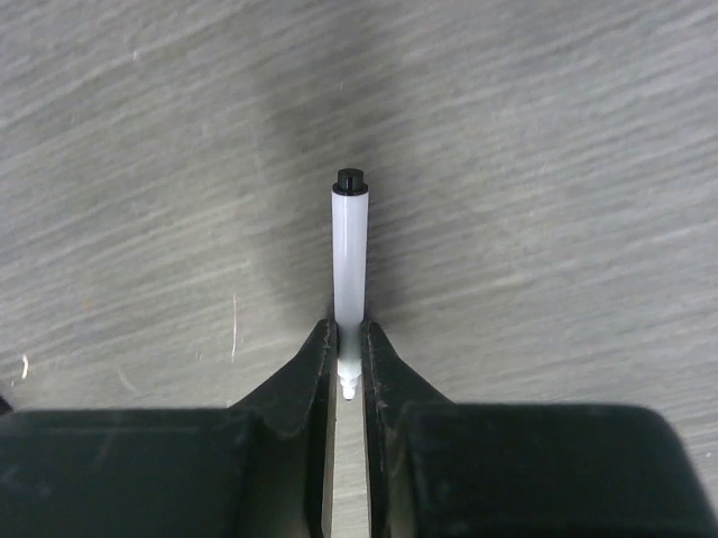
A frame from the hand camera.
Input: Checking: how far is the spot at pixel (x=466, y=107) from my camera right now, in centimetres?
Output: Maybe 11.5 cm.
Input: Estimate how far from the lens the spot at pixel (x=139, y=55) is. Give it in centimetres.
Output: Around 11.4 cm.
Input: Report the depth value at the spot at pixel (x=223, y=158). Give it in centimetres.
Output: I'd say 12.6 cm.
